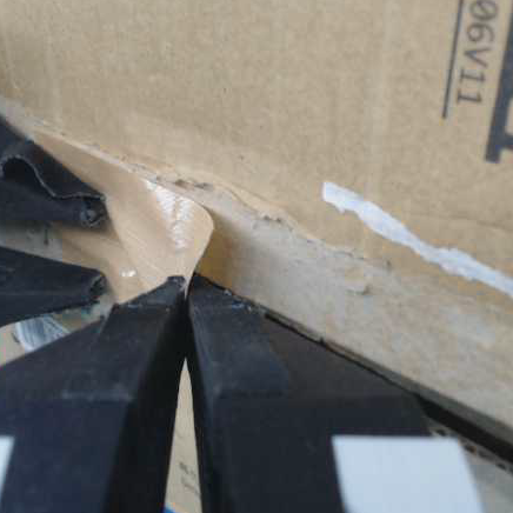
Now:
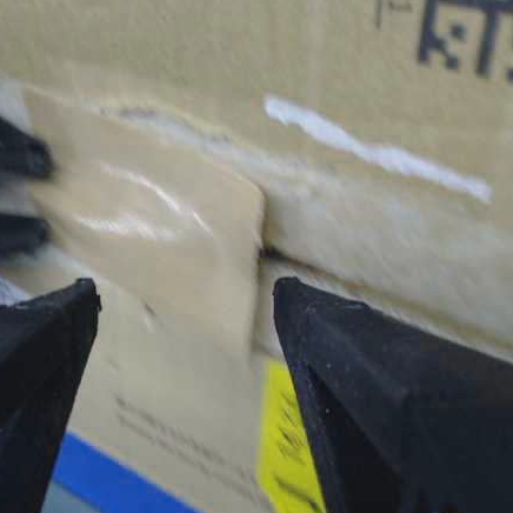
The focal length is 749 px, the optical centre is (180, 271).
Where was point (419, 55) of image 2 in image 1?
[488, 152]
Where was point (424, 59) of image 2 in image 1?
[493, 156]
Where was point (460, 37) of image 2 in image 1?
out of view
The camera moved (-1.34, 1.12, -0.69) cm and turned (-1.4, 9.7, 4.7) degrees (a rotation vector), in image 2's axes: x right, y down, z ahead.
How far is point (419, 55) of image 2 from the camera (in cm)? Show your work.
Same point in image 1: (488, 152)
Lens distortion: small
Without the rotation = (488, 152) rotated by (1.4, -9.7, -4.7) degrees = (339, 121)
Disparity in x = 339 - 419 = -80 px
Pixels from centre = 339 - 180 = 159 px
Depth = (focal length * move right - pixels from centre * move ahead) / disparity = (749 * (-1.34) - 159 * (-0.69)) / (-80) = (-1003.66 - (-109.71)) / (-80) = -893.95 / (-80) = 11.2 cm
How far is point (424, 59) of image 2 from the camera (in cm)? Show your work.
Same point in image 1: (493, 156)
Lens distortion: small
Without the rotation = (493, 156) rotated by (1.4, -9.7, -4.7) degrees = (343, 125)
Disparity in x = 343 - 424 = -81 px
Pixels from centre = 343 - 180 = 163 px
Depth = (focal length * move right - pixels from centre * move ahead) / disparity = (749 * (-1.34) - 163 * (-0.69)) / (-81) = (-1003.66 - (-112.47)) / (-81) = -891.19 / (-81) = 11.0 cm
